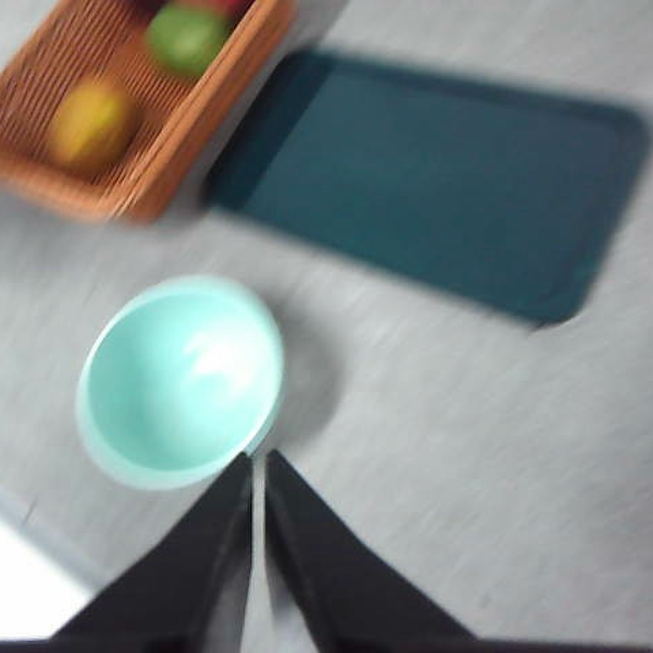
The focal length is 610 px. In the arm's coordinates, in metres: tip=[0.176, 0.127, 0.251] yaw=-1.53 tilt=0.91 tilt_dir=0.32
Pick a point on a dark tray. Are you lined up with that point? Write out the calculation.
Dark tray: at (436, 178)
Where the gripper would land, going straight down: (405, 585)
Gap right in the picture ≈ 0.048 m
Gap up in the picture ≈ 0.244 m
Picture right, in the arm's axes = (cos(yaw), sin(yaw)) = (cos(-1.53), sin(-1.53)) = (0.041, -0.999)
Picture up, in the arm's axes = (-sin(yaw), cos(yaw)) = (0.999, 0.041)
Move = gap right × picture right + gap up × picture up = 0.048 × (0.041, -0.999) + 0.244 × (0.999, 0.041) = (0.246, -0.038) m
Target = tip + move = (0.176, 0.127) + (0.246, -0.038) = (0.422, 0.089) m
Distance to move = √(0.246² + (-0.038)²) = 0.249 m
Lined up (within 0.02 m)? 0.249 ≥ 0.02, so no
